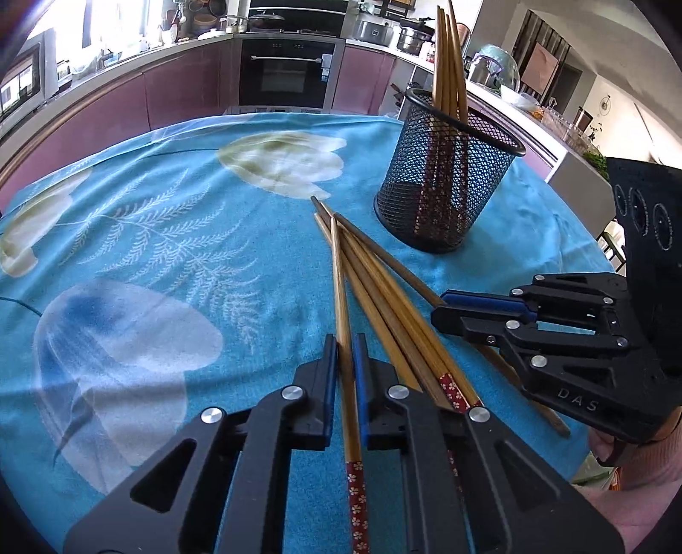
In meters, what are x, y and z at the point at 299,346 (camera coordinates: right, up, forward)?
(-0.022, -0.036, 0.127)

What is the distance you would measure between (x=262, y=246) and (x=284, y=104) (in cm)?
233.3

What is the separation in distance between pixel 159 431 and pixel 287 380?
71 millimetres

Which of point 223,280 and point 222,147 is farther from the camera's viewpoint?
point 222,147

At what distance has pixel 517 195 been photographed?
0.973 feet

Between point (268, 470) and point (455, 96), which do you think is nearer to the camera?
point (268, 470)

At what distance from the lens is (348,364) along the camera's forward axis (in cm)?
11.8

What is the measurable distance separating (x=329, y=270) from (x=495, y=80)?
1.689 metres

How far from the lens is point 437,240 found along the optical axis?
7.08 inches

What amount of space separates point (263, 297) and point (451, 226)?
13.2 centimetres

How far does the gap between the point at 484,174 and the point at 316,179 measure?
0.135m

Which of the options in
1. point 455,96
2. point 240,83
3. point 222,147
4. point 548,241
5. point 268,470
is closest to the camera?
point 268,470

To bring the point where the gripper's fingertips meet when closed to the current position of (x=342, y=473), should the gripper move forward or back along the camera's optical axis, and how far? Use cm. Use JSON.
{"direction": "back", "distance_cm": 3.8}

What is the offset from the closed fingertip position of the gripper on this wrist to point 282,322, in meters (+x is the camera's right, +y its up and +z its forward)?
(-0.031, 0.010, 0.002)

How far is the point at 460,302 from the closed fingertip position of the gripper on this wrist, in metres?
0.071

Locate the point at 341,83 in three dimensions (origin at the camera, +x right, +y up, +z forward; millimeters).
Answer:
(-19, 1626, 1793)

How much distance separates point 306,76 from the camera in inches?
67.10

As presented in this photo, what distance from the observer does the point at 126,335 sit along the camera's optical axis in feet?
0.339

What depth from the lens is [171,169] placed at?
187 mm

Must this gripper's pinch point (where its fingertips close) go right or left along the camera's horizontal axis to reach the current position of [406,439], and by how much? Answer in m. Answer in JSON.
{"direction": "right", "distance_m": 0.019}

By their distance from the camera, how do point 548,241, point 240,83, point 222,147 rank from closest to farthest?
point 222,147
point 548,241
point 240,83

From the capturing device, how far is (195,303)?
0.415ft

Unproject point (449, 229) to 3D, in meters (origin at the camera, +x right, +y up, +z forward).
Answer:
(0.074, 0.032, 0.173)

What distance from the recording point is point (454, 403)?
0.115 m

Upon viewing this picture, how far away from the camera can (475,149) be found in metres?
0.122

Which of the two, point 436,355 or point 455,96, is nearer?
point 436,355

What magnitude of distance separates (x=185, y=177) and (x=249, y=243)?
0.102 meters
